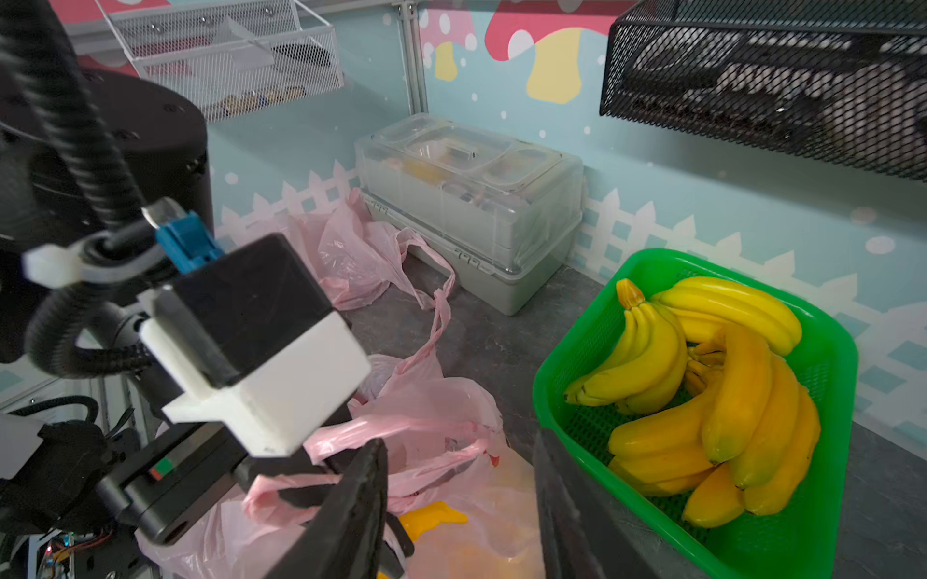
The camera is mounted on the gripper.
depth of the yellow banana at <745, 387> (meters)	0.322
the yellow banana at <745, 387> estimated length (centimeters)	14.5
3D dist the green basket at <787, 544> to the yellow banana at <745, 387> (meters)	0.126
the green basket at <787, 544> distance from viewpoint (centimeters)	29.1
